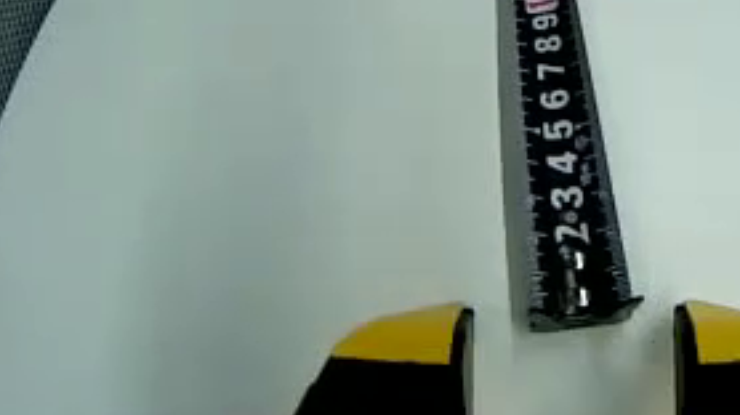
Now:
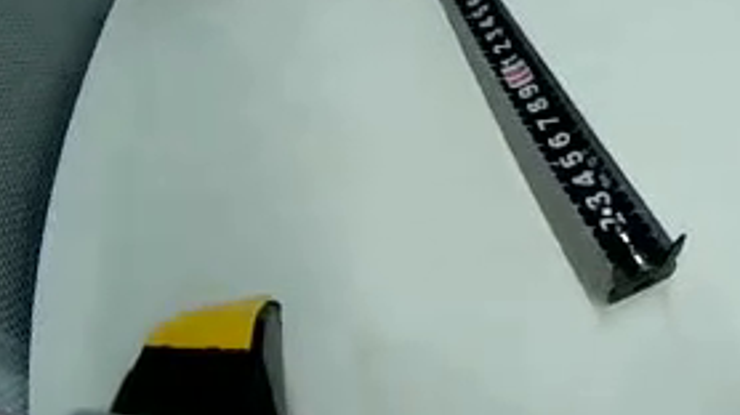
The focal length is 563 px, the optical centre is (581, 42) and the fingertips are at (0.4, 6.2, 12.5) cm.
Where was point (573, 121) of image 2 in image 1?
[580, 79]
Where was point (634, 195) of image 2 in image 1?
[611, 208]
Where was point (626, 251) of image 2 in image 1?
[568, 282]
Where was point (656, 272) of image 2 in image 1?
[598, 319]
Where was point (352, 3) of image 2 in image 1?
out of view
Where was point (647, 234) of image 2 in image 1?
[606, 268]
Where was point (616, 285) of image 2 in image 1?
[537, 318]
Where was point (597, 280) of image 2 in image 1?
[522, 301]
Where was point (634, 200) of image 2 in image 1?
[608, 215]
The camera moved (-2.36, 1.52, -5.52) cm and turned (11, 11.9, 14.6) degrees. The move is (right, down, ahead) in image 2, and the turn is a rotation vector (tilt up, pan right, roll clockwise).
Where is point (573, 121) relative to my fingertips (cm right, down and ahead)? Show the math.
In image 1: (580, 79)
Lens distortion: small
With the camera's turn undone = (580, 79) rotated by (-11, -11.9, -14.6) degrees = (485, 206)
Parallax in x = 485 - 573 = -88 px
Pixels from centre = 485 - 581 = -96 px
Depth = (focal length · move right - pixels from centre · move ahead) / parallax = (563 · (-2.36) - (-96) · (-5.52)) / (-88) = (-1328.68 - 529.92) / (-88) = -1858.6 / (-88) = 21.1 cm
Right of the camera = (x - centre x) · depth / focal length = (573 - 581) · 21.1 / 563 = -0.3 cm
Down from the camera = (y - centre y) · depth / focal length = (121 - 42) · 21.1 / 563 = 3.0 cm
From the fingertips = (right, down, depth) - fingertips = (-0.3, 3.0, 21.1) - (0.4, 6.2, 12.5) = (-0.7, -3.2, 8.6) cm
Between the fingers? no
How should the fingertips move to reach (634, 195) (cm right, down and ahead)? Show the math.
In image 1: (611, 208)
Lens distortion: small
With the camera's turn undone = (611, 208) rotated by (-11, -11.9, -14.6) degrees = (551, 335)
Parallax in y = 335 - 195 = 140 px
Pixels from centre = 335 - 42 = 293 px
Depth = (focal length · move down - pixels from centre · move ahead) / parallax = (563 · 1.52 - 293 · (-5.52)) / 140 = (855.76 - (-1617.36)) / 140 = 2473.12 / 140 = 17.7 cm
Right of the camera ≈ 1.7 cm
Down from the camera ≈ 5.0 cm
From the fingertips = (right, down, depth) - fingertips = (1.7, 5.0, 17.7) - (0.4, 6.2, 12.5) = (1.3, -1.2, 5.2) cm
Between the fingers? no
